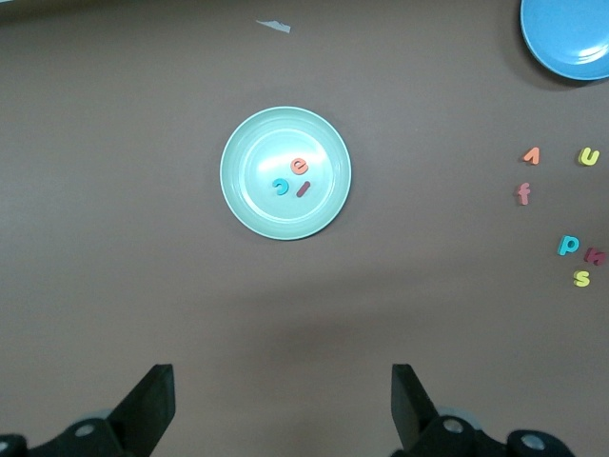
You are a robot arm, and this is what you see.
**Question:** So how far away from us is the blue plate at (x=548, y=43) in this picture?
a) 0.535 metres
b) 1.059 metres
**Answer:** a

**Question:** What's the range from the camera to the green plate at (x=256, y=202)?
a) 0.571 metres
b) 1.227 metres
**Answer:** a

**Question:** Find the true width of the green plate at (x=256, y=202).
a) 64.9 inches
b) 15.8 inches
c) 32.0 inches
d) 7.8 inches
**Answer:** d

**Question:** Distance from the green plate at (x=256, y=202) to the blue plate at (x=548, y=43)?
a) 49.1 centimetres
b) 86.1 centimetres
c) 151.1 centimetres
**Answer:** a

